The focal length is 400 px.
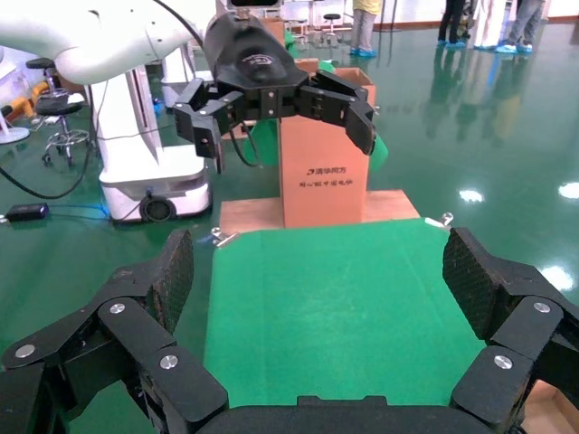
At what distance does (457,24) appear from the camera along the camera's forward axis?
5.746m

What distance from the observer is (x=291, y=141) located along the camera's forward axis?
178.8 centimetres

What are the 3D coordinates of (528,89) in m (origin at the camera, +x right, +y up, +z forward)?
(2.518, 1.346, 4.093)

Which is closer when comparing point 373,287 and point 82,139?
point 373,287

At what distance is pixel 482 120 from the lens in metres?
3.376

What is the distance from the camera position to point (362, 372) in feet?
2.190

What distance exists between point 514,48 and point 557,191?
4.171 metres

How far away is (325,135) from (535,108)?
2.851m

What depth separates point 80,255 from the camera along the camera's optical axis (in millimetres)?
2187

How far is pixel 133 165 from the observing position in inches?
89.34

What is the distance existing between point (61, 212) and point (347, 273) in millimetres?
2336

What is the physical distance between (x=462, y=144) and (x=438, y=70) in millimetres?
2232

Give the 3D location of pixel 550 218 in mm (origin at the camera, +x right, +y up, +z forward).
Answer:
(1458, -8, 2164)

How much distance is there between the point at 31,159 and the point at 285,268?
3169mm

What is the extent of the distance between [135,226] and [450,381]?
2.144m

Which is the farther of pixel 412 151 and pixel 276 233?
pixel 412 151

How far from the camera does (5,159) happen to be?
323.5 cm

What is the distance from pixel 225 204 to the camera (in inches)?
95.78

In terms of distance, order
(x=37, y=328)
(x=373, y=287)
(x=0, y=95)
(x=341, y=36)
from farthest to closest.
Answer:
(x=341, y=36) > (x=0, y=95) > (x=37, y=328) > (x=373, y=287)

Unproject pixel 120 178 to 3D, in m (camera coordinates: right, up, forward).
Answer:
(-0.945, 0.215, 2.224)

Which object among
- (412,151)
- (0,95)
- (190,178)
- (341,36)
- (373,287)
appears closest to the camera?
(373,287)

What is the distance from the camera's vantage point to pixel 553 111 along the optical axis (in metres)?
3.510

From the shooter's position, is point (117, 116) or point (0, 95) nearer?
point (117, 116)
